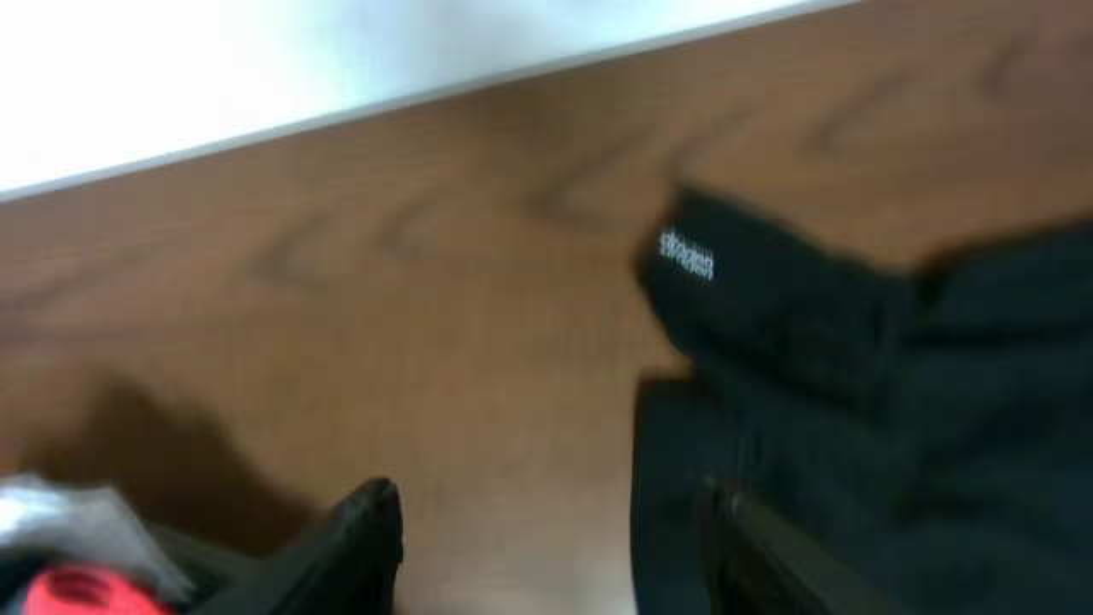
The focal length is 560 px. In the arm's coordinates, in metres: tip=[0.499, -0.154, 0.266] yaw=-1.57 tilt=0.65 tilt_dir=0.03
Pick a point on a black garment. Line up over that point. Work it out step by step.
Black garment: at (882, 404)
Where the gripper would land: (557, 438)
Error right in the image ~ 0.207 m
Error up in the image ~ 0.023 m
Image right, in the arm's axes = (cos(yaw), sin(yaw)) = (cos(-1.57), sin(-1.57)) = (0.001, -1.000)
Image up, in the arm's axes = (-sin(yaw), cos(yaw)) = (1.000, 0.001)
Move = error right * image right + error up * image up = 0.207 * (0.001, -1.000) + 0.023 * (1.000, 0.001) = (0.023, -0.207) m
Target = tip + move = (0.499, -0.154) + (0.023, -0.207) = (0.522, -0.361) m
Distance to move = sqrt(0.023**2 + (-0.207)**2) = 0.208 m
Lined up before the move (within 0.02 m)? 0.208 >= 0.02, so no
